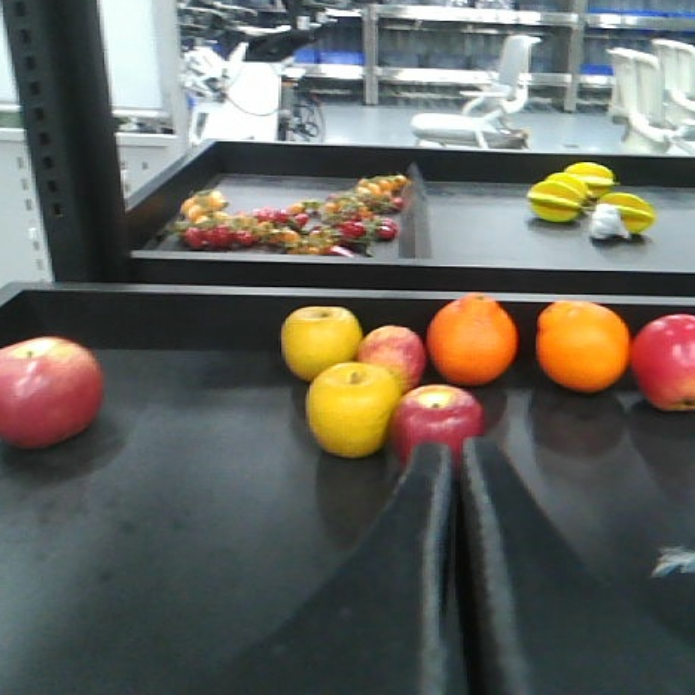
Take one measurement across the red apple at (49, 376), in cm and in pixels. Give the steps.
Real size ~ 9.0 cm
Edges: (49, 337), (49, 445)
Size in pixels = 445 - 337 = 108 px
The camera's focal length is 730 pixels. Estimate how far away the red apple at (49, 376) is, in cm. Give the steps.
Distance = focal length * real size / size in pixels = 730 * 9.0 / 108 = 60.8 cm
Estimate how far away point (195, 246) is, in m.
1.09
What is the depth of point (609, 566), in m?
0.52
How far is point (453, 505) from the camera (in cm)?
10.5
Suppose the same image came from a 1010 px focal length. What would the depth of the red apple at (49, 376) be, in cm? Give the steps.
Distance = focal length * real size / size in pixels = 1010 * 9.0 / 108 = 84.2 cm
